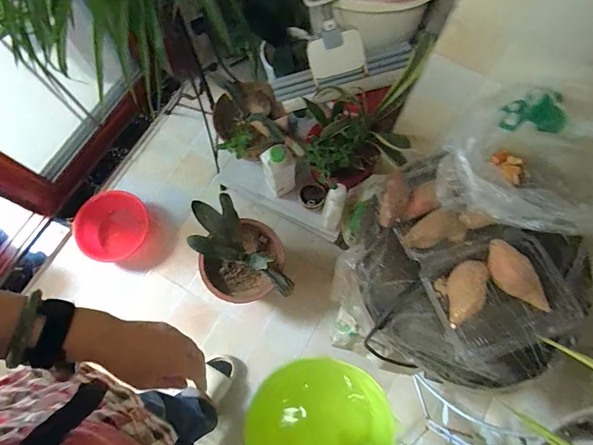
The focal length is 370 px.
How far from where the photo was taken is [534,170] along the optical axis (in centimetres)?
76.9

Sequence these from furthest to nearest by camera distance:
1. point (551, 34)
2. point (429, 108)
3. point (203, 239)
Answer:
point (203, 239)
point (429, 108)
point (551, 34)

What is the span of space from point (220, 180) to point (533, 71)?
3.433ft

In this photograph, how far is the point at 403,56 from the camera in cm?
96.9

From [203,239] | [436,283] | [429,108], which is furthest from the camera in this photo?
[203,239]

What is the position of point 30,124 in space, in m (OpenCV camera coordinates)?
(-0.948, -0.347, 1.328)

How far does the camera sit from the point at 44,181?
1.347 metres

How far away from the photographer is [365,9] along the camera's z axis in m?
0.910

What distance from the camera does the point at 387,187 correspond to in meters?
0.705

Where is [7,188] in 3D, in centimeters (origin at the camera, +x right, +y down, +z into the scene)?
(-101.7, -11.9, 131.2)

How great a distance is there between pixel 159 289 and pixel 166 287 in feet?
0.078

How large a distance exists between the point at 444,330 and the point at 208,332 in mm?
877

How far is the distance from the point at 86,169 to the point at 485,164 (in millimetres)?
1390

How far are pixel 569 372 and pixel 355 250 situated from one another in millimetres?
612

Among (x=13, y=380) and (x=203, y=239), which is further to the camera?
(x=203, y=239)

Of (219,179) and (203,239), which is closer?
(203,239)

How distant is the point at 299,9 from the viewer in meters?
1.191

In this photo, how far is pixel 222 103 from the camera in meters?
1.210

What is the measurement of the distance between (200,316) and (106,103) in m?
0.858

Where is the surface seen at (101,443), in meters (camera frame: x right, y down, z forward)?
(-0.205, 0.233, 0.393)

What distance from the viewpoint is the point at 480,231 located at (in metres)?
0.699

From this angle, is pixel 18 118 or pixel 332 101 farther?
pixel 18 118

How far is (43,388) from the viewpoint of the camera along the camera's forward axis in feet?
1.767
